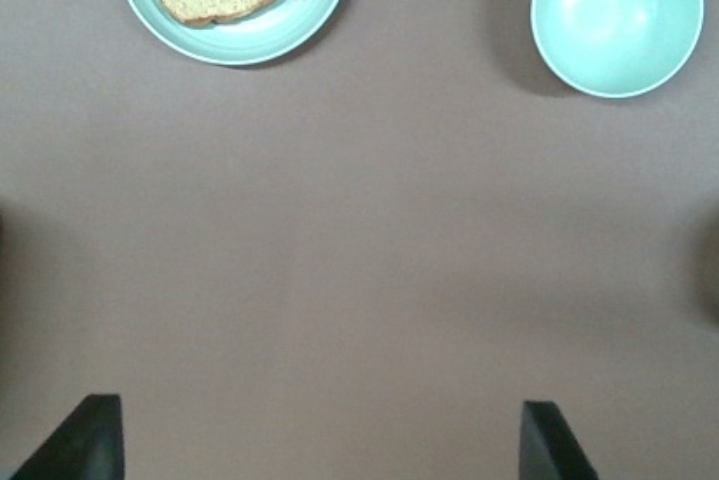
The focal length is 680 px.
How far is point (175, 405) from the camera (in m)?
0.626
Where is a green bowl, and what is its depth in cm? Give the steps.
Location: (616, 7)
Opposite edges: (531, 10), (702, 10)
Size in the image = 702 - 531 = 171 px
Real size: about 13.3 cm
Depth = focal length * real size / size in the image = 680 * 13.3 / 171 = 52.9 cm
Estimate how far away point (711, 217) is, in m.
0.598
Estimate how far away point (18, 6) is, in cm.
58.9
